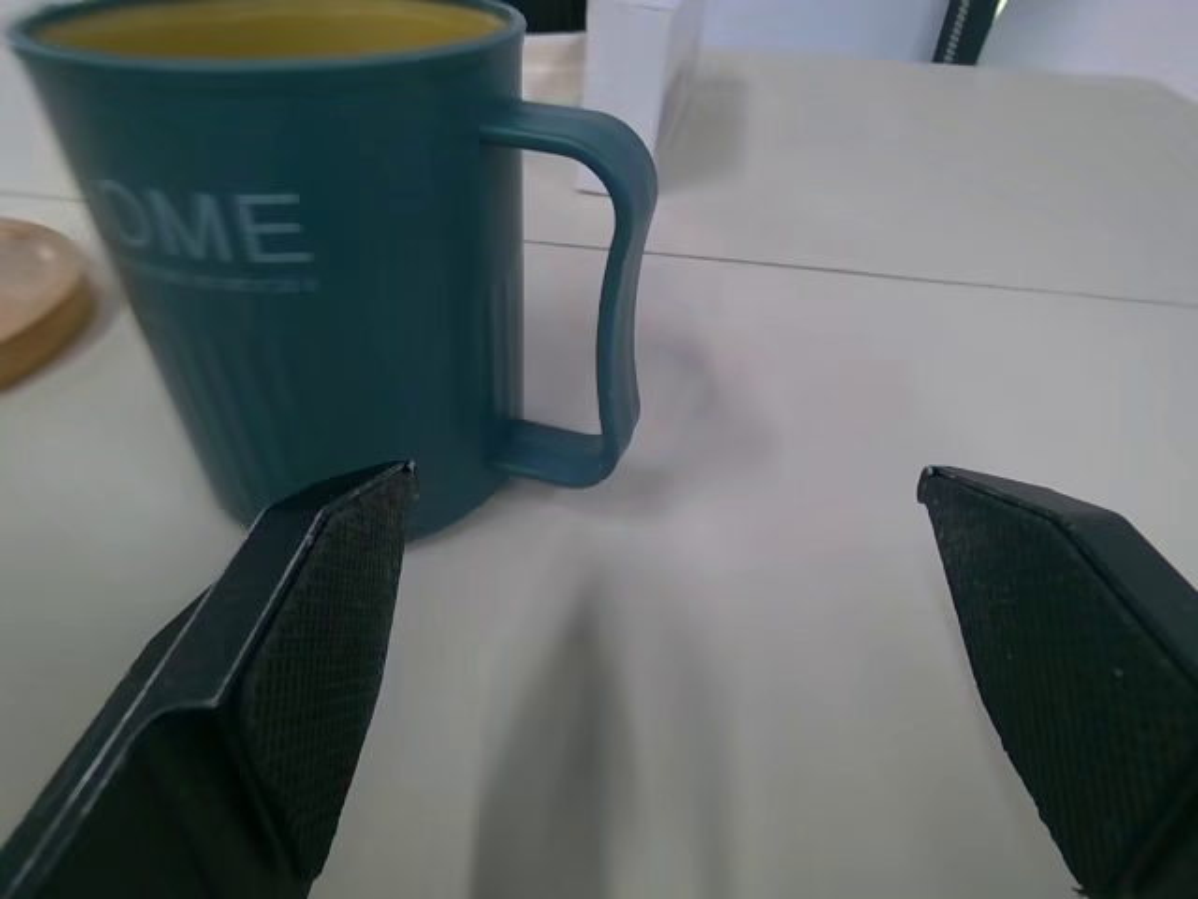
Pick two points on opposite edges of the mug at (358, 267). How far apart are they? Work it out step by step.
Physical size ≈ 9.2 cm
Endpoints: (116, 267), (639, 267)
Size in pixels = 639 - 116 = 523 px
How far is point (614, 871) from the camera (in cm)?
11.3
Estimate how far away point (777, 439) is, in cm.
19.4
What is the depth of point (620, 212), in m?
0.138
